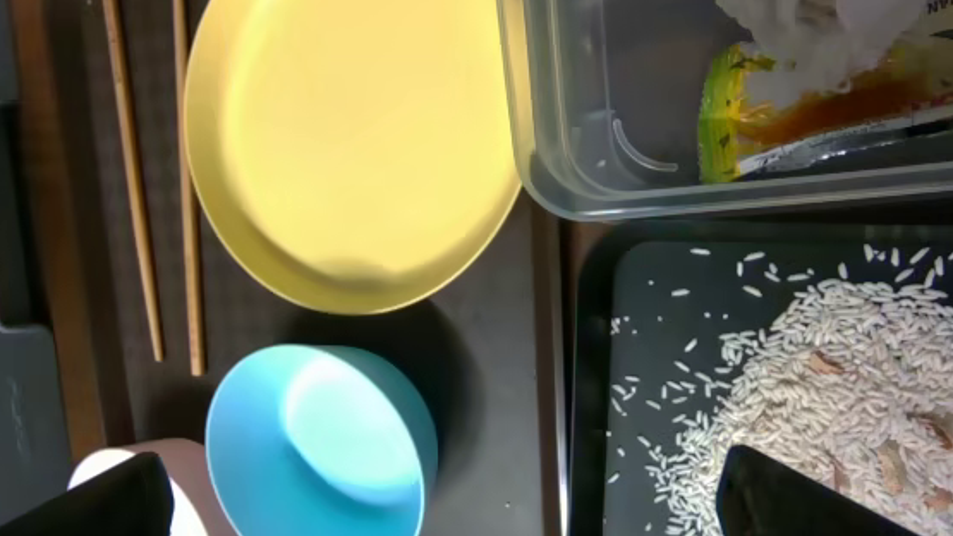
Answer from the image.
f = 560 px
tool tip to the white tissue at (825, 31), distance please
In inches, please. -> 6.8 inches.
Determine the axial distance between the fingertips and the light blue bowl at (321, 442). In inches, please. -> 6.9 inches.
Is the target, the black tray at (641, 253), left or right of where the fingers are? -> Right.
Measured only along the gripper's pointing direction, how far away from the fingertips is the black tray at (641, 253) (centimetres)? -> 14.8 centimetres.
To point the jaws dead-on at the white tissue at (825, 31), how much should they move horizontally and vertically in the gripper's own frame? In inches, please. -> Right: 4.5 inches, up: 2.9 inches.
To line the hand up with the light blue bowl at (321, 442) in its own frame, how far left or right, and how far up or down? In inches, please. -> Left: 2.5 inches, down: 5.1 inches.
